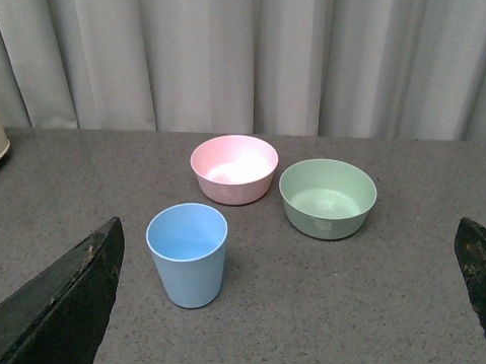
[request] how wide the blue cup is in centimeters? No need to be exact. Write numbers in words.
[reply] Seven centimetres
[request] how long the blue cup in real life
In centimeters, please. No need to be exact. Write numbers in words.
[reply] Ten centimetres
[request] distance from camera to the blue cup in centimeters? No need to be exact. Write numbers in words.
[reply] Forty-three centimetres
